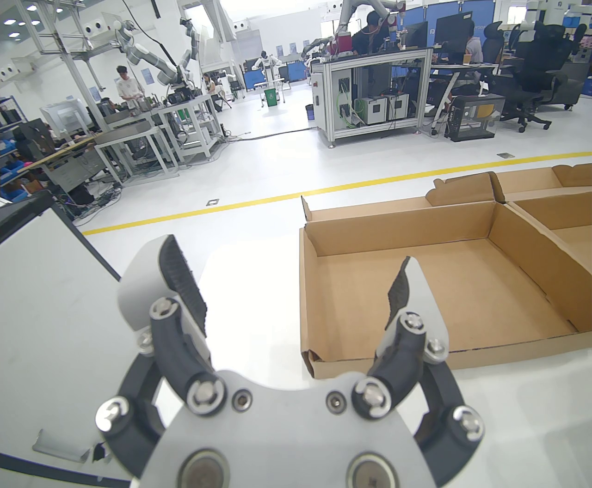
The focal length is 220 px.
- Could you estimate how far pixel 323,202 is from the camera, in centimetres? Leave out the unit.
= 196.2
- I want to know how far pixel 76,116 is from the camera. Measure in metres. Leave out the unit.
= 2.868
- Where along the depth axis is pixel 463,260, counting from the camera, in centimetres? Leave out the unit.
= 33.2
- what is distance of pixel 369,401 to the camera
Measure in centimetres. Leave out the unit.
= 5.6
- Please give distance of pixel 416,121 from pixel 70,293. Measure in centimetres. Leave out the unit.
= 362.2
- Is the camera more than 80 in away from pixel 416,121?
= yes
